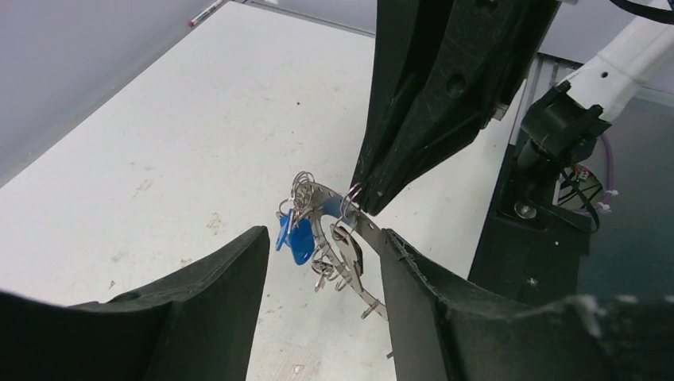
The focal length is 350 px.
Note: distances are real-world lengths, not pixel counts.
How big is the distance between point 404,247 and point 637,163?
633 millimetres

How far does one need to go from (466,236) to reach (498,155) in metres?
0.166

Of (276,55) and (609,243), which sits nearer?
(609,243)

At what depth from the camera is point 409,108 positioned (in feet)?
0.572

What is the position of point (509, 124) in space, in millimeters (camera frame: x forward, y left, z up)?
(596, -303, 123)

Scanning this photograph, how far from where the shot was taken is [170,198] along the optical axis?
0.527 m

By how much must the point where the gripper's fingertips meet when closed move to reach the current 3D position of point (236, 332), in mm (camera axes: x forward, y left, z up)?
(-49, 24, -24)

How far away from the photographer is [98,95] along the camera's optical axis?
66.7cm

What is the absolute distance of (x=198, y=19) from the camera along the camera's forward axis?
31.80 inches

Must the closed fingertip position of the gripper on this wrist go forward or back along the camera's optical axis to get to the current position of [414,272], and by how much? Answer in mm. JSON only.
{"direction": "back", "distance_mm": 57}

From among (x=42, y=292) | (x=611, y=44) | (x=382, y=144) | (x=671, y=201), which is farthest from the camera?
(x=671, y=201)

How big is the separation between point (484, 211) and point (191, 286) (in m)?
0.492

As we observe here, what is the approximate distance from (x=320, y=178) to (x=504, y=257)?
28.4 cm

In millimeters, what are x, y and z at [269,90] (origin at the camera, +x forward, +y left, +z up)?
(655, 126, 198)

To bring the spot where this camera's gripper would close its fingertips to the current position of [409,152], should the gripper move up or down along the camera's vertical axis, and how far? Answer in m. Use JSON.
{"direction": "up", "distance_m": 0.037}

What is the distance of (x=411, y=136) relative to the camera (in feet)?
0.531

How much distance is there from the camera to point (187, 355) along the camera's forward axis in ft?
0.225

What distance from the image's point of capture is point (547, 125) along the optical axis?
427 mm

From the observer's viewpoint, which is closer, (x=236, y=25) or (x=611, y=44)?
(x=611, y=44)

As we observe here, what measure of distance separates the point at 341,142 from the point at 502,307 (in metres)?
0.526

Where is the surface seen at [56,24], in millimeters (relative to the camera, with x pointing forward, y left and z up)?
(564, 462, 283)

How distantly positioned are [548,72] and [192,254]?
71.9 centimetres

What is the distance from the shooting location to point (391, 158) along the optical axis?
0.170 metres

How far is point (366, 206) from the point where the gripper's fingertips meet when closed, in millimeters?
44

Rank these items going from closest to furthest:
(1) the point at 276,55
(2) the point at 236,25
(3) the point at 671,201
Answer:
(3) the point at 671,201 < (1) the point at 276,55 < (2) the point at 236,25

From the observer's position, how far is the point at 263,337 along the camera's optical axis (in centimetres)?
41.4

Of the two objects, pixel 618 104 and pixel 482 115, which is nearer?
pixel 482 115
